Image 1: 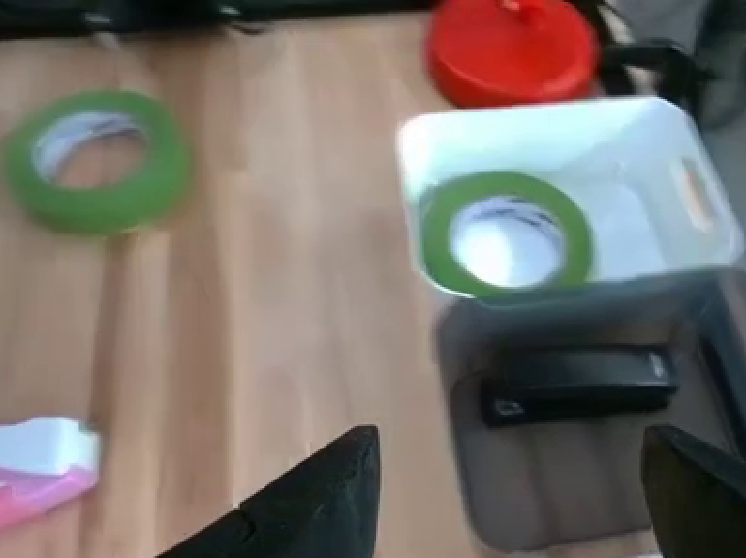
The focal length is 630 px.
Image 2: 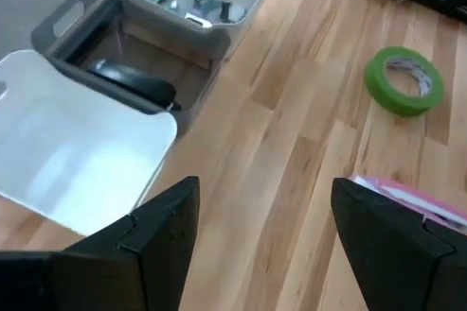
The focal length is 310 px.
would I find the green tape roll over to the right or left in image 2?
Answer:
right
